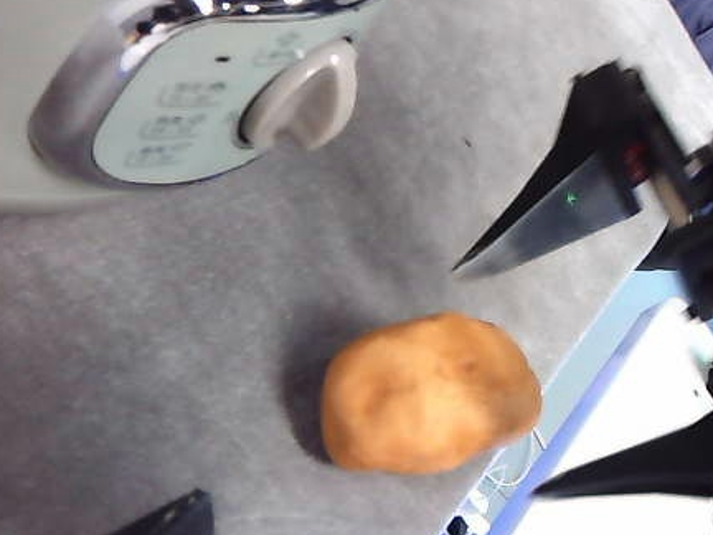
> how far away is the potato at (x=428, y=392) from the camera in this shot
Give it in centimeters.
26.0
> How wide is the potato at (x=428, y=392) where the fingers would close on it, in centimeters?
5.5
